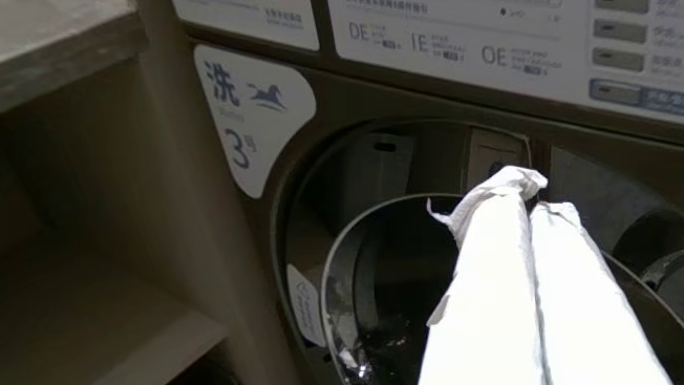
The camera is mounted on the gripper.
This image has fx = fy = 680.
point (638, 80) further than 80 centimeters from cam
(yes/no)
no

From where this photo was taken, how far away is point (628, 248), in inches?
16.3 inches

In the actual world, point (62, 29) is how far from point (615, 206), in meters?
0.509 meters

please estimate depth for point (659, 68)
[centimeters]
32.7 centimeters

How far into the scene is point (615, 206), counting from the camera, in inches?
15.7 inches

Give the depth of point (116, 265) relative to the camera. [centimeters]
109.8 centimeters

